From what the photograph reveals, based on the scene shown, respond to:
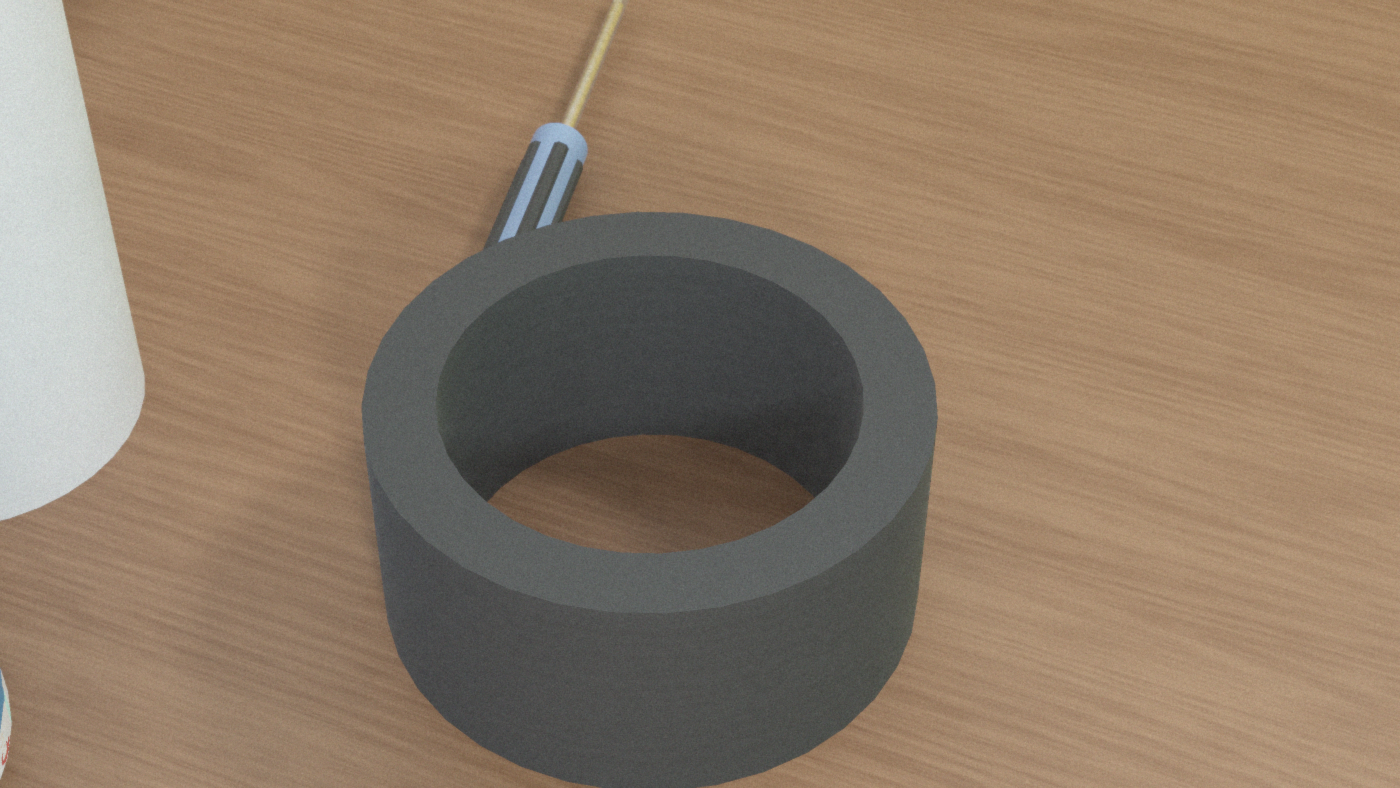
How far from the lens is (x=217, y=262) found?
508mm

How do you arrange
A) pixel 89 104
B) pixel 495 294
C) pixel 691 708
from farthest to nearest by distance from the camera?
pixel 89 104 > pixel 495 294 > pixel 691 708

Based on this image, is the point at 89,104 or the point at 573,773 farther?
the point at 89,104

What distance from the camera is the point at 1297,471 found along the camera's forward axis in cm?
46.4

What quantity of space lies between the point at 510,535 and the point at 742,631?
0.042 m

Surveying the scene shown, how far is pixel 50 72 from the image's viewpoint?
0.408 metres

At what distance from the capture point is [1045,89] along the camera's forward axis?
0.556 meters

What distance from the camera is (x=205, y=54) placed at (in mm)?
564

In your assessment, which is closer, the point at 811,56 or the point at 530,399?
the point at 530,399

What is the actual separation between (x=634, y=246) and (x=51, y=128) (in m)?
0.109

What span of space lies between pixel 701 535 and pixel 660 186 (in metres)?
0.109

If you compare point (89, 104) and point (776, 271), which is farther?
point (89, 104)

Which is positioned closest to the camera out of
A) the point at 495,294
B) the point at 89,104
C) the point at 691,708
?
the point at 691,708

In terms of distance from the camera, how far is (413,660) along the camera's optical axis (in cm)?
41.7

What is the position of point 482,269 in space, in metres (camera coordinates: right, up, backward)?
(-0.041, 0.023, -0.433)

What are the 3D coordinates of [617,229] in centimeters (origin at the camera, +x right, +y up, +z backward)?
(-1.6, 3.2, -44.2)

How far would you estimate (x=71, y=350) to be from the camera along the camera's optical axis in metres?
0.440

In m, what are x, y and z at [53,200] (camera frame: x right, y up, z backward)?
(-0.118, 0.035, -0.419)

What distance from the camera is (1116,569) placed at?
0.445 m

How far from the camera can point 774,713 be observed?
0.399 metres

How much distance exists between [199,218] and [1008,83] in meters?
0.195

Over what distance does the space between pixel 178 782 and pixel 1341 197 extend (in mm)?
290

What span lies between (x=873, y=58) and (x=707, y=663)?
225 mm
